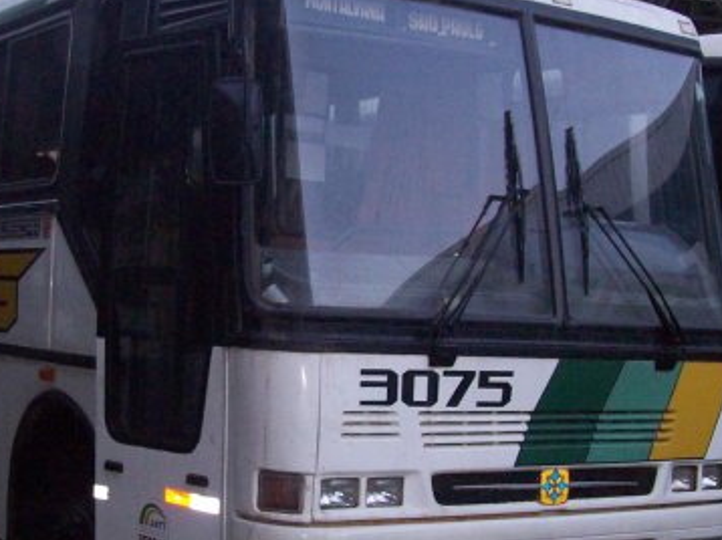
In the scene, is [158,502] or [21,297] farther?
[21,297]

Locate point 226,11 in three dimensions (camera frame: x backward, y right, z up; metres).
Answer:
(-5.71, -0.52, 1.00)

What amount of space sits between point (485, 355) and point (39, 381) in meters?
2.39

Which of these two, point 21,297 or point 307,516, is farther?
point 21,297

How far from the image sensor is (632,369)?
6.29 m

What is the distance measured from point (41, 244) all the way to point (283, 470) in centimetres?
229

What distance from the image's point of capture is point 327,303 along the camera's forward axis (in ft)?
17.9

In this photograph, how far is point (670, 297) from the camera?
6495mm

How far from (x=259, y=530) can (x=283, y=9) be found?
77.5 inches

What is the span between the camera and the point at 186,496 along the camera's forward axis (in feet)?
18.7

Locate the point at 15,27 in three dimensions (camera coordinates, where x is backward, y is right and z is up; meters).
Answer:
(-7.72, -1.82, 1.28)

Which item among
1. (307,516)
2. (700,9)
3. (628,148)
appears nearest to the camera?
(307,516)

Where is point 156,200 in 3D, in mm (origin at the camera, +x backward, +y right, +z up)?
(-6010, -834, 284)

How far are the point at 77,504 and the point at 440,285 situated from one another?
2.14 meters

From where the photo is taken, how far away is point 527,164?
20.0 ft

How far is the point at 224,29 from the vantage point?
5.70 metres

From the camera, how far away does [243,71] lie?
5540 mm

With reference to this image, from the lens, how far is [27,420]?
715 cm

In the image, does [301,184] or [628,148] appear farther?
[628,148]

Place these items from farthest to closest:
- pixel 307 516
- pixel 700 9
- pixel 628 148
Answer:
pixel 700 9, pixel 628 148, pixel 307 516

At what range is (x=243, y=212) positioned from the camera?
5.48 m

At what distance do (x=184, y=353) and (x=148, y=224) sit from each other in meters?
0.61

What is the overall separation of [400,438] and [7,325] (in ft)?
8.92
